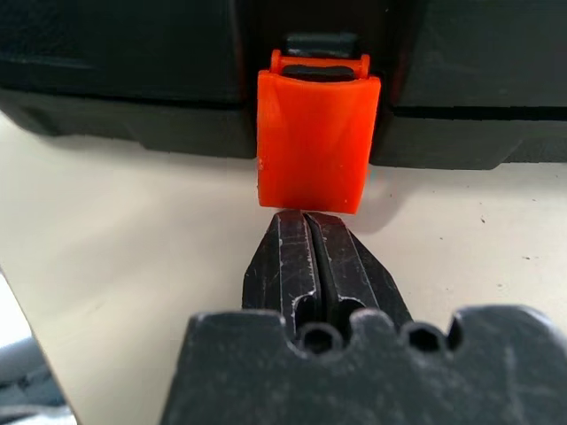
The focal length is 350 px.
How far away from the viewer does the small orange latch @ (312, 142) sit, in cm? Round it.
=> 8 cm
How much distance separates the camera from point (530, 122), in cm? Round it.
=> 8 cm
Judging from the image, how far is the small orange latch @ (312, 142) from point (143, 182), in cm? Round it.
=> 8 cm
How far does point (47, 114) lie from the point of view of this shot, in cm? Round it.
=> 11 cm
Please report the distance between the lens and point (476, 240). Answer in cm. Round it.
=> 11 cm
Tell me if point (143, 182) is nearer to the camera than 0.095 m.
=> no
